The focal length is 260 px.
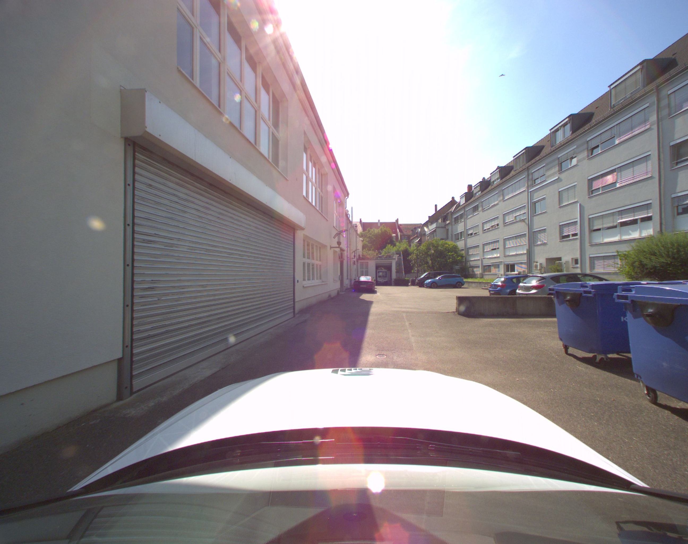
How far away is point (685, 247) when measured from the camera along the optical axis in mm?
10902

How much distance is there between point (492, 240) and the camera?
3470 cm

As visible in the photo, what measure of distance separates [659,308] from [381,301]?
11.2m

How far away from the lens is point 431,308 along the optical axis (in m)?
10.7

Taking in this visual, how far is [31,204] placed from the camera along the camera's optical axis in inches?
92.5

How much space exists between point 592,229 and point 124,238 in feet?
107

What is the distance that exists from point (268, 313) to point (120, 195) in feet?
15.3

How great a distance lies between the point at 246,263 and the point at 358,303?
24.6 feet

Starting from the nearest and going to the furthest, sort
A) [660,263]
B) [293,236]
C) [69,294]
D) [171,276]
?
1. [69,294]
2. [171,276]
3. [293,236]
4. [660,263]

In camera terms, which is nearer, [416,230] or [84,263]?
[84,263]

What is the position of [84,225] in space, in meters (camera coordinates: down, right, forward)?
(-0.48, -2.84, 2.77)

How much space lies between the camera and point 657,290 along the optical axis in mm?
2674

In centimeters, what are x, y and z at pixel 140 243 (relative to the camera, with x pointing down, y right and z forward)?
(-35, -273, 338)

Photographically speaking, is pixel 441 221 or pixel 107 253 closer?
pixel 107 253

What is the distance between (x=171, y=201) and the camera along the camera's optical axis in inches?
155

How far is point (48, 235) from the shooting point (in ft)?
8.06

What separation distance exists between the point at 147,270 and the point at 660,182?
2543 cm

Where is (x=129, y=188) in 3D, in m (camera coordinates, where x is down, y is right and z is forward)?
(-1.03, -2.79, 3.27)

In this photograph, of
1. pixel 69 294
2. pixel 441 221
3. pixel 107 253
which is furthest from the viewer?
pixel 441 221

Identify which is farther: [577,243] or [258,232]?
[577,243]

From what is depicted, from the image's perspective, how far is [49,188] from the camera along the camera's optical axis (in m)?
2.48

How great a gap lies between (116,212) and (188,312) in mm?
1822

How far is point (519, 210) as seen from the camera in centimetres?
2909
